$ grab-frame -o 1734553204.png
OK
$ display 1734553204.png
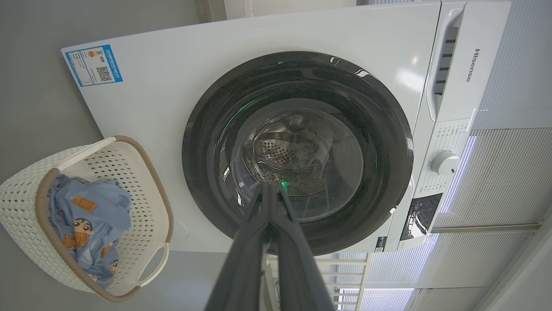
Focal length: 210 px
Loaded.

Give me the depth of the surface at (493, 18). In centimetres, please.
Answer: 30.9 cm
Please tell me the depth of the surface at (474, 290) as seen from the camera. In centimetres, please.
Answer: 213.5 cm
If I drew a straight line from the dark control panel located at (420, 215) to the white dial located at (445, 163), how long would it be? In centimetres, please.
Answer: 16.6 cm
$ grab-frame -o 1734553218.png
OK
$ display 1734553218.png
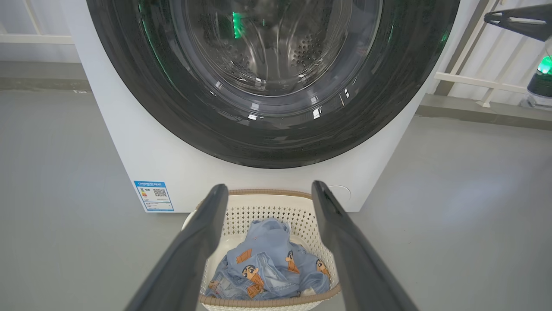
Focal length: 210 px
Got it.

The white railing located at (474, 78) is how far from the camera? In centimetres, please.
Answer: 128.9 cm
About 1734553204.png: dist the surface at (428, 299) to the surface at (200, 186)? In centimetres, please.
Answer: 296.7 cm
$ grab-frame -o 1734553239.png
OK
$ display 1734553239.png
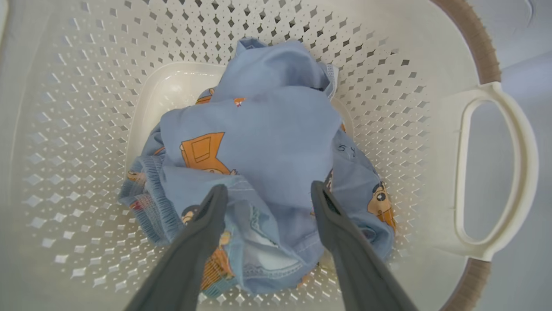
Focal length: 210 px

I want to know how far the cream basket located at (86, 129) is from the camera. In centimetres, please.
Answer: 15.0 cm
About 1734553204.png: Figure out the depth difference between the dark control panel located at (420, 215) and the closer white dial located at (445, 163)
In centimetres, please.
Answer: 9.3 cm
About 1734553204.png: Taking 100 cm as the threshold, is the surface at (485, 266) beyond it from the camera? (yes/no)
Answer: Yes
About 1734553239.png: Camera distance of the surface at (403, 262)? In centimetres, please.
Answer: 16.0 cm
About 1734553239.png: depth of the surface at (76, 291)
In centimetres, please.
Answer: 11.2 cm
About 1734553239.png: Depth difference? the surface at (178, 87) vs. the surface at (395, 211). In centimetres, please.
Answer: 4.8 cm
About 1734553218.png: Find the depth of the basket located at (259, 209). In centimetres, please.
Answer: 49.8 cm
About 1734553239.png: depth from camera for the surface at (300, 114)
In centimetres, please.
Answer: 15.2 cm
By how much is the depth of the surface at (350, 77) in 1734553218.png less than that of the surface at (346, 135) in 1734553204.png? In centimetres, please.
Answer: 8.0 cm
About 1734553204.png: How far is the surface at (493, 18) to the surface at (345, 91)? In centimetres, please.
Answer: 25.2 cm
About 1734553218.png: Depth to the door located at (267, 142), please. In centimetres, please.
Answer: 38.2 cm
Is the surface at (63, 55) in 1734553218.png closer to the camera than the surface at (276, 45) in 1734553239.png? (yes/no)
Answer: No
